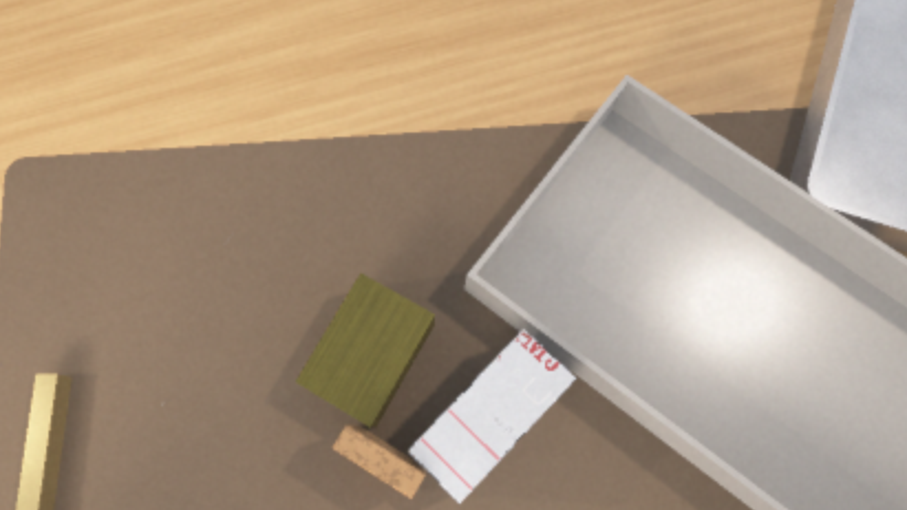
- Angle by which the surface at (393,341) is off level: 0 degrees
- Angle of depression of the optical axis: 76 degrees
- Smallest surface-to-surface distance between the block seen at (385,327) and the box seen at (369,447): 0.4 centimetres
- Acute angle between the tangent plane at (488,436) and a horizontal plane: 0 degrees
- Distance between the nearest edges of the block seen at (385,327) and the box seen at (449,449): 2.4 centimetres
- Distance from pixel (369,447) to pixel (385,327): 6.7 centimetres
